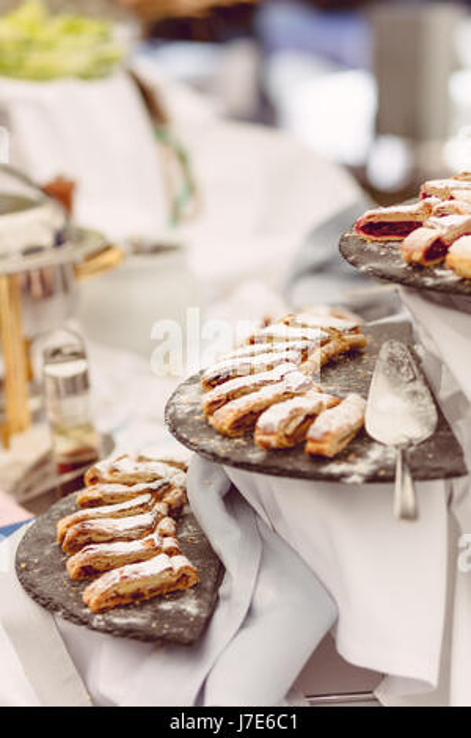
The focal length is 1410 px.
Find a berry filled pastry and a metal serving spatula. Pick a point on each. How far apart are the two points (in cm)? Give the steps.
Berry filled pastry: pixel (140, 581), depth ≈ 125.8 cm
Metal serving spatula: pixel (399, 416), depth ≈ 125.5 cm
Gap in the image plane ≈ 27.3 cm
Depth gap = 125.8 − 125.5 = 0.3 cm
Total distance = √(gap in the image plane² + depth gap²) = √(27.3² + 0.3²) = 27.3 cm
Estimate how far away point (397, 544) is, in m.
1.243
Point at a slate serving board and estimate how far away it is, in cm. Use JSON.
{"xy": [127, 617], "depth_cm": 124.3}
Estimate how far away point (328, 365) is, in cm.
139.8
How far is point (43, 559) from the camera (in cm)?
134.7
